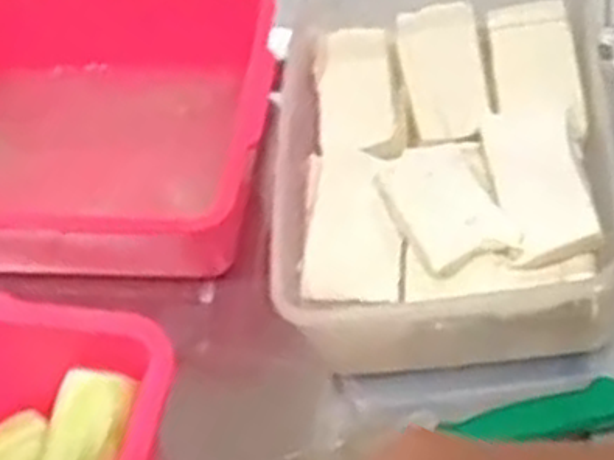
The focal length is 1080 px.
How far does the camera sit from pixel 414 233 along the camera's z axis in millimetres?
689

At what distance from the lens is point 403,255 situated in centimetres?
68.3

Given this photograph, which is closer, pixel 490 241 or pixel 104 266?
pixel 490 241

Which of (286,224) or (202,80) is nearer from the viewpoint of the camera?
(286,224)

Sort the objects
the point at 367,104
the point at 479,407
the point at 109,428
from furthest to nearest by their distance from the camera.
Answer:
the point at 367,104
the point at 479,407
the point at 109,428

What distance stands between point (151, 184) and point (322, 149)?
0.531 feet

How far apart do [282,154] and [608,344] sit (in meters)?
0.262

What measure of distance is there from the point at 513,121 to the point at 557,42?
0.070 meters

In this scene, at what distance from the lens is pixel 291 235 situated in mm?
721

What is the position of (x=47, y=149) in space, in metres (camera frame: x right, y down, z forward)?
(-0.206, -0.064, 0.886)

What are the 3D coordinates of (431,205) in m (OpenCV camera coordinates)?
(0.081, -0.016, 0.700)

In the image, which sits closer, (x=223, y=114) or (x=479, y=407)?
(x=479, y=407)

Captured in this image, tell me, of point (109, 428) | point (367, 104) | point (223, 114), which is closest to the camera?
point (109, 428)

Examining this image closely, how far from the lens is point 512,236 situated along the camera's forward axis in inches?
26.46

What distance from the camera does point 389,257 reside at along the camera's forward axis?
68.7 centimetres

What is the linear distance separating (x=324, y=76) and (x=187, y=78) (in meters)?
0.138

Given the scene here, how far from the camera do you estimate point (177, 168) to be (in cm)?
84.6

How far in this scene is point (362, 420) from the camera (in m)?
0.705

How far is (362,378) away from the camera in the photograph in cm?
71.2

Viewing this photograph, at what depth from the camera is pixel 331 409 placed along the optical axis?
711mm

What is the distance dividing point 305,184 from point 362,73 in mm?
100

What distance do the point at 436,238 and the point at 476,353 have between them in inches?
3.18

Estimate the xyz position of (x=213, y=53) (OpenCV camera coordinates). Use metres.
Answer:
(-0.074, -0.141, 0.873)
